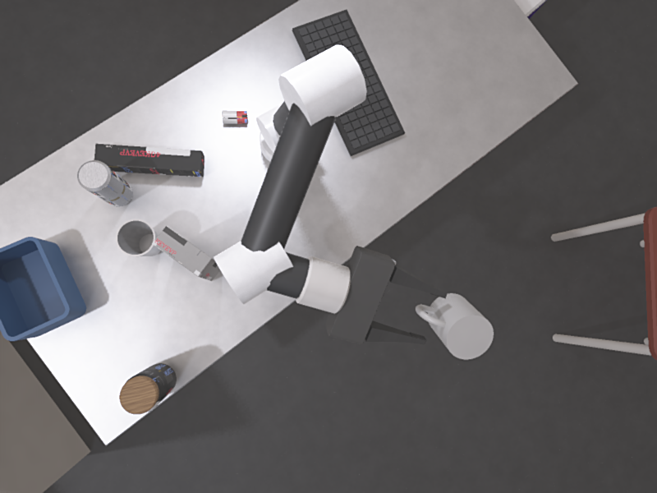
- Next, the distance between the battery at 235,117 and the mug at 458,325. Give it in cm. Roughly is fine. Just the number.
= 59
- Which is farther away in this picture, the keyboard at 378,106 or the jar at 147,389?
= keyboard
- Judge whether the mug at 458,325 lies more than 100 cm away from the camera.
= No
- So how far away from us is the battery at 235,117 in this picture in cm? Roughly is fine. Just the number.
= 90
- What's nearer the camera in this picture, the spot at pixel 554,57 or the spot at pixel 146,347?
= spot at pixel 146,347
